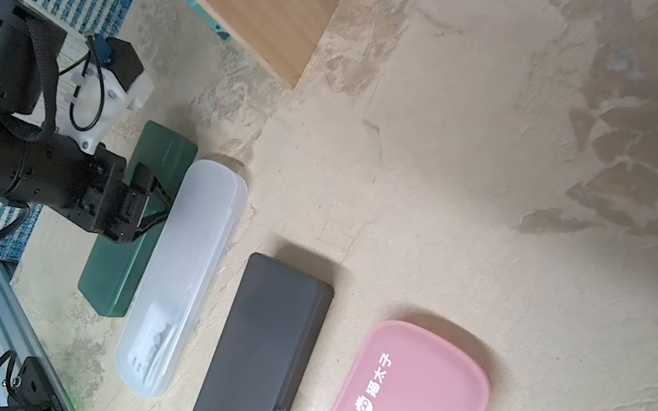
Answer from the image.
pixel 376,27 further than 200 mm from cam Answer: yes
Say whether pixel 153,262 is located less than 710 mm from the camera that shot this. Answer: yes
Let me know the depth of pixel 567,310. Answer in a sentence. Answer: Looking through the camera, pixel 567,310 is about 239 mm away.
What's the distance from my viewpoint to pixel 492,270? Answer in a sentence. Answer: Pixel 492,270 is at a depth of 261 mm.
